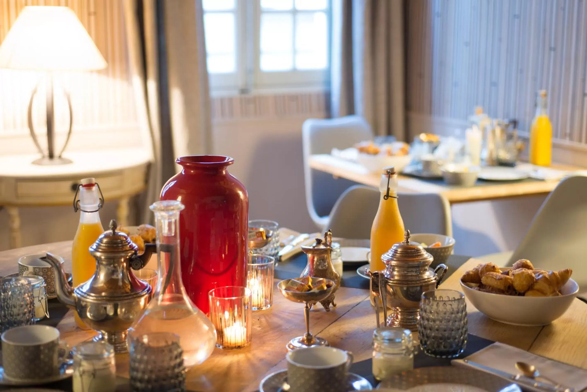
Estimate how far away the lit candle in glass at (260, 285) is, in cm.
131.5
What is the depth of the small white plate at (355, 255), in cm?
165.2
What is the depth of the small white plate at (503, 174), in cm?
264.8
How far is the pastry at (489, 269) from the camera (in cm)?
127.5
